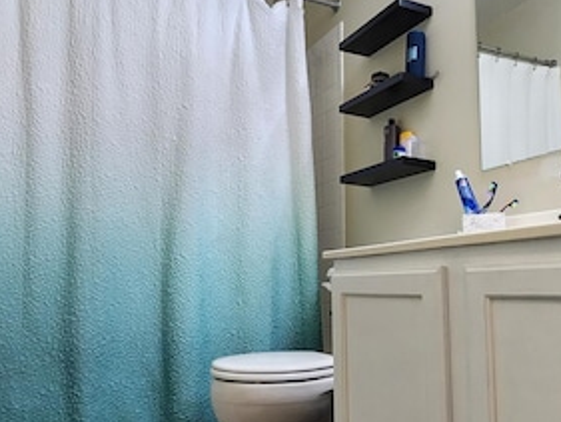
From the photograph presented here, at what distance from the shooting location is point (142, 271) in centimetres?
202

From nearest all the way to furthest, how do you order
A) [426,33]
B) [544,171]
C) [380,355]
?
[380,355] → [544,171] → [426,33]

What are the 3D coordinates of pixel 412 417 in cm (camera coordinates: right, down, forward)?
(26, 40, 100)

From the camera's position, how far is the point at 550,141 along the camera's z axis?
1361 mm

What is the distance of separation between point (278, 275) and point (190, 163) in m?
0.56

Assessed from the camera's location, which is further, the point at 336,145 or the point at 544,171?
the point at 336,145

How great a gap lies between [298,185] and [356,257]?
3.42 ft

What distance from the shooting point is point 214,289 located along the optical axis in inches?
82.6

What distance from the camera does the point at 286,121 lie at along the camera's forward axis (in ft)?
7.57

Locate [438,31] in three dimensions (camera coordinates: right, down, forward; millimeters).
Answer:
(530, -592, 1759)

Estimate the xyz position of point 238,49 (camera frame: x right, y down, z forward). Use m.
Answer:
(-0.16, -0.67, 2.29)

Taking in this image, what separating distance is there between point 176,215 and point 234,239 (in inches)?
9.4

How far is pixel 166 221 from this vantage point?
82.2 inches

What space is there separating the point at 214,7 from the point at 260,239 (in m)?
0.97

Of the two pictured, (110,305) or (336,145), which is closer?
(110,305)

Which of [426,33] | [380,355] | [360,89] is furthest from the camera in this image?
[360,89]

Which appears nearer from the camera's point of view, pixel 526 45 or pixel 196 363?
pixel 526 45

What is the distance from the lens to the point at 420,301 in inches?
39.6

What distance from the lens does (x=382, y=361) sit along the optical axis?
1.11 m

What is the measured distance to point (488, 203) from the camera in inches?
58.9

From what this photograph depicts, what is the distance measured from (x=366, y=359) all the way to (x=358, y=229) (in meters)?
1.07

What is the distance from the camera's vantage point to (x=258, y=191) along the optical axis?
2.20 m

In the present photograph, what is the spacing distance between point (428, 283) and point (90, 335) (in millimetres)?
1356
